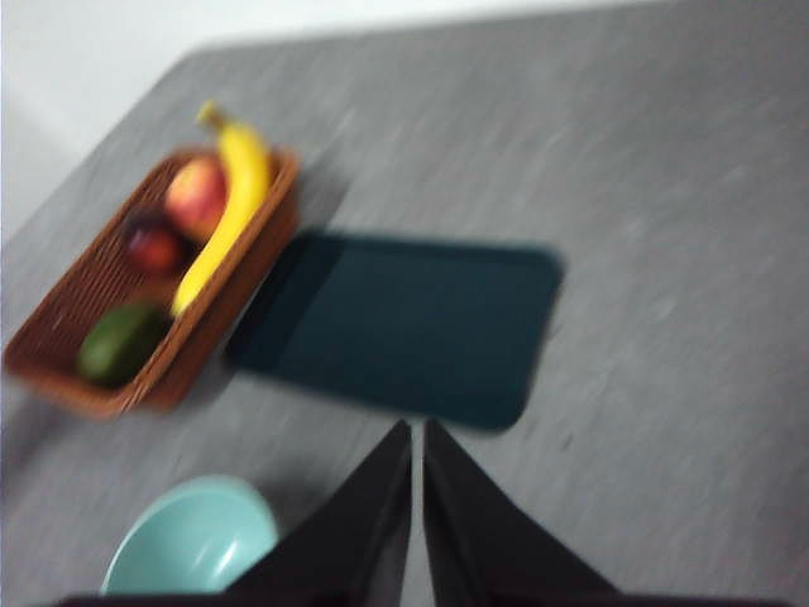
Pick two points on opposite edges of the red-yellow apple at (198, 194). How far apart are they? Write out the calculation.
Physical size ≈ 8.2 cm
Edges: (181, 230), (216, 160)
Size in the image = √((216 − 181)² + (230 − 160)²) = 78 px
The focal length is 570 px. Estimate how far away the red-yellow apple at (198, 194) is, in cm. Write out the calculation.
Depth = focal length × physical size ÷ size in the image = 570 × 8.2 ÷ 78 = 59.9 cm
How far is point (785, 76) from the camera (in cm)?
47.9
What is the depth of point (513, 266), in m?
0.453
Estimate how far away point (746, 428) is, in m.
0.333
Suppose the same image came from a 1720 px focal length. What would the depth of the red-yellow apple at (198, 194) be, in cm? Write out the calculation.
Depth = focal length × physical size ÷ size in the image = 1720 × 8.2 ÷ 78 = 180.8 cm
